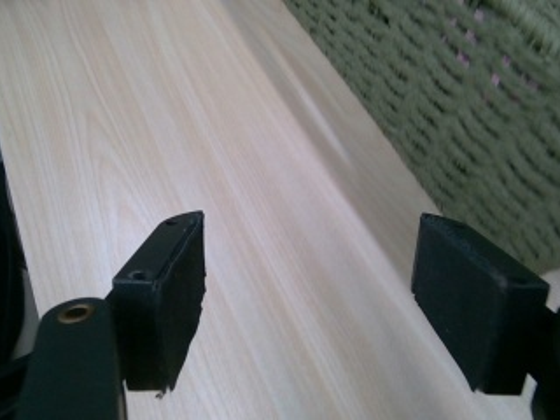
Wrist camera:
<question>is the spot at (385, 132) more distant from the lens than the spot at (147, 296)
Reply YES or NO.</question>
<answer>YES.</answer>
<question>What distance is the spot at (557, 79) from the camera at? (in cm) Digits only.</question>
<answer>11.9</answer>
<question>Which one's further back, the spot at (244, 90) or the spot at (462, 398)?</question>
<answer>spot at (244, 90)</answer>
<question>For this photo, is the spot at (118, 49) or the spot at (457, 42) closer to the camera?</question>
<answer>spot at (457, 42)</answer>
